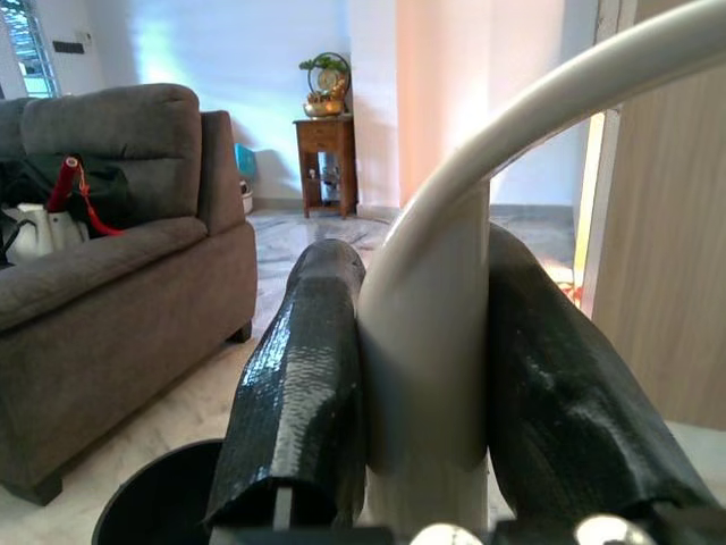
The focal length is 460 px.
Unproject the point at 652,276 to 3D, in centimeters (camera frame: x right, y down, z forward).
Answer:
(70.5, 2.5, 109.8)

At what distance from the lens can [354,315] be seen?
2.75 inches

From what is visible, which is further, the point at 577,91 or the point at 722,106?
the point at 722,106

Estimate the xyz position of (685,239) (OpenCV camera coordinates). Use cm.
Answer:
(74.4, -6.2, 104.1)

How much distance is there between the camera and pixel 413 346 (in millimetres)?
65

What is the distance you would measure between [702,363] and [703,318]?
0.126 meters

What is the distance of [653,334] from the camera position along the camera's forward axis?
1149mm

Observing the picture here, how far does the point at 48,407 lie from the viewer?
3.286 feet

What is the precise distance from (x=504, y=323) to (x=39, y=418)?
3.975 feet

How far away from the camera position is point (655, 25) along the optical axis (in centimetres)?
7.1

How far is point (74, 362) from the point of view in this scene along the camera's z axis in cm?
104.0

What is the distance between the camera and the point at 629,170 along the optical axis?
1.034 meters

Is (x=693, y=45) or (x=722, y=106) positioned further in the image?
(x=722, y=106)

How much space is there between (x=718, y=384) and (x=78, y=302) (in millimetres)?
1543

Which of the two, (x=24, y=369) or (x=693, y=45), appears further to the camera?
(x=24, y=369)

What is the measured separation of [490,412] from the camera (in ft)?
0.228

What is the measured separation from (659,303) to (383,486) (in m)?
1.270

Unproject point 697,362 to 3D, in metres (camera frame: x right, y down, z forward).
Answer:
(0.838, 0.241, 1.133)

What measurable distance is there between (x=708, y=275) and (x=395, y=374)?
49.93 inches

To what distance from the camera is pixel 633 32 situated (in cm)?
7.2
